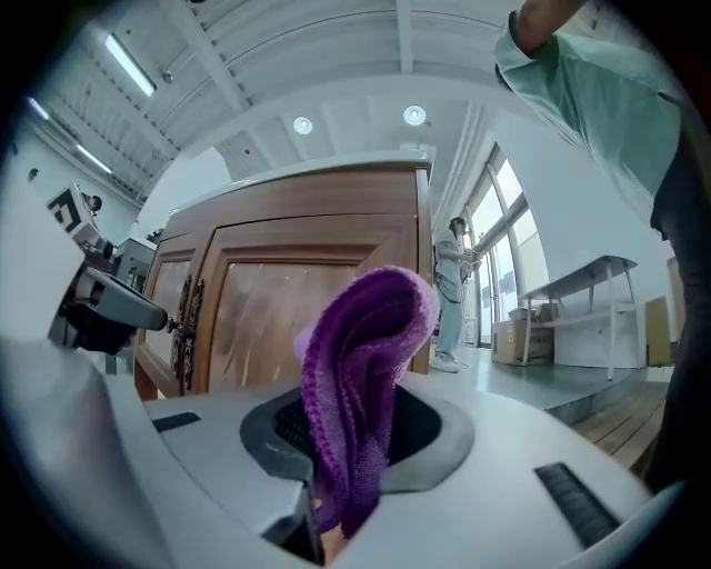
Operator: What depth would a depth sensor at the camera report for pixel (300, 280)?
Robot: Roughly 0.156 m
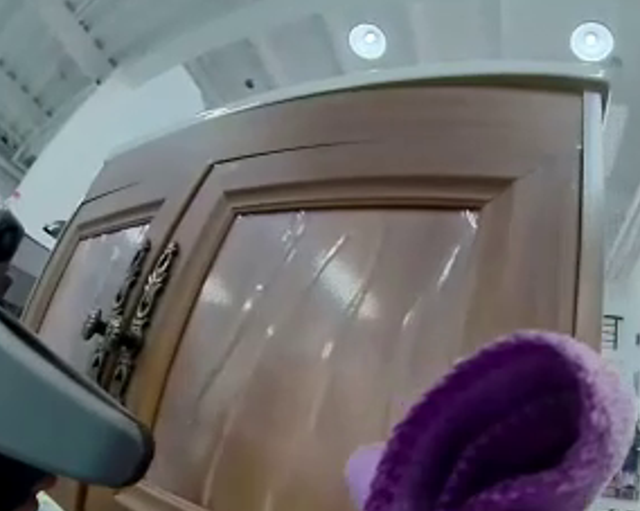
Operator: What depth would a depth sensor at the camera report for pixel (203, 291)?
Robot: Roughly 0.234 m
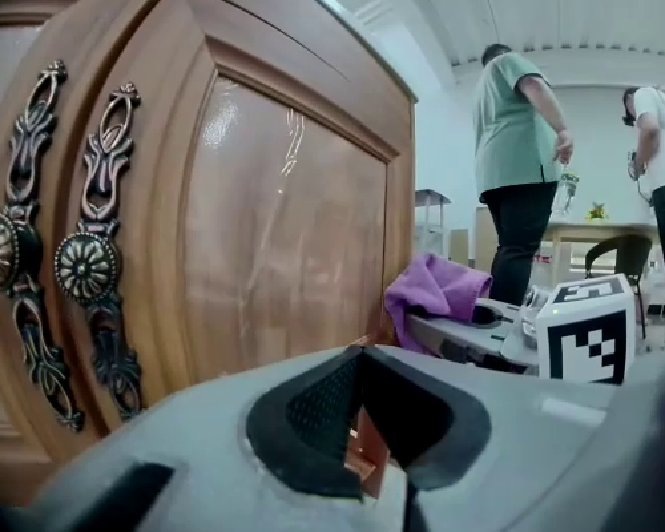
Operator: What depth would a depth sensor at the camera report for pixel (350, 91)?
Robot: Roughly 0.135 m
